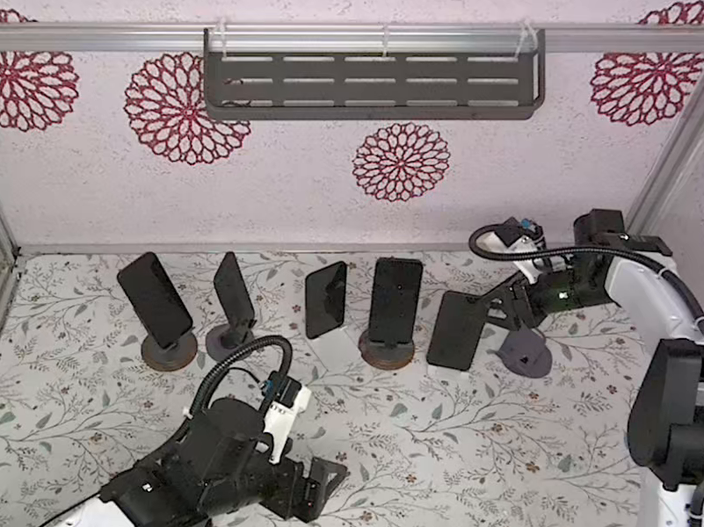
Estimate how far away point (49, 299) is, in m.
1.167
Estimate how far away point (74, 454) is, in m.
0.966
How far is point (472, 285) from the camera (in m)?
1.191
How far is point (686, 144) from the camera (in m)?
1.075
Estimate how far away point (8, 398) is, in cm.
103.3
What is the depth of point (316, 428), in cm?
99.9
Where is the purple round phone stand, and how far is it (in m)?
(221, 341), 1.089 m
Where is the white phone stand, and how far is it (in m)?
(338, 354), 1.085 m
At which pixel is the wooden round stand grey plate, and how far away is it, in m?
(386, 357), 1.081 m
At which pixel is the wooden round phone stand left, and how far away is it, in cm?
(160, 358), 106.2 cm
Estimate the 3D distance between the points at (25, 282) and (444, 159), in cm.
78.8
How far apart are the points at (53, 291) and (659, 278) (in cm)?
95.0
